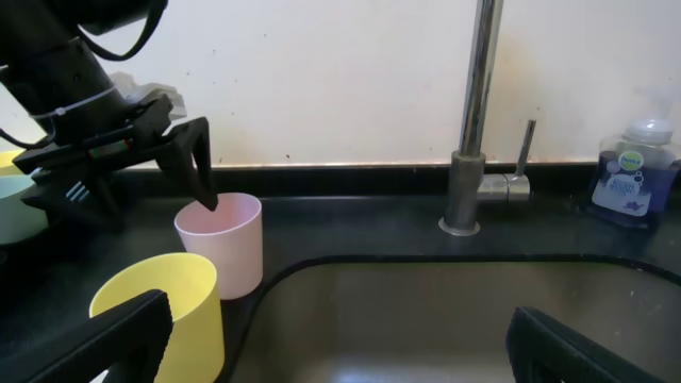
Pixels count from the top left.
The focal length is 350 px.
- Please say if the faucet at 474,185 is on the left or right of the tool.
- That's right.
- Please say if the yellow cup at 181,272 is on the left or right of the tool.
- That's left.
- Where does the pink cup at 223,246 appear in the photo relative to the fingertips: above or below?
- In the photo, the pink cup at 223,246 is above the fingertips.
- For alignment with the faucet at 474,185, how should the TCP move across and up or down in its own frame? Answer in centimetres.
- Aligning the claw with the faucet at 474,185 in the tool frame takes 14.7 centimetres to the right and 10.0 centimetres down.
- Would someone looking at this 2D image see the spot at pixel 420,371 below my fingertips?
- Yep.
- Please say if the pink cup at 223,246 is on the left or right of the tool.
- That's left.
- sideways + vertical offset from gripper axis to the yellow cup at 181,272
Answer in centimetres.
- It's 12.4 centimetres to the left and 10.3 centimetres down in the gripper's frame.
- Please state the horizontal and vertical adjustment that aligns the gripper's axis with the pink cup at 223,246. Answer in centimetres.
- Aligning the claw with the pink cup at 223,246 in the gripper frame takes 10.1 centimetres to the left and 10.3 centimetres down.
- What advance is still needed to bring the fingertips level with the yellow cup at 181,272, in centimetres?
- Approx. 13.5 centimetres.
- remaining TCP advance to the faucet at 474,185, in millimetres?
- Roughly 284 millimetres.
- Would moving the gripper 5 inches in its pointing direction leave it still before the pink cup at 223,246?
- Yep
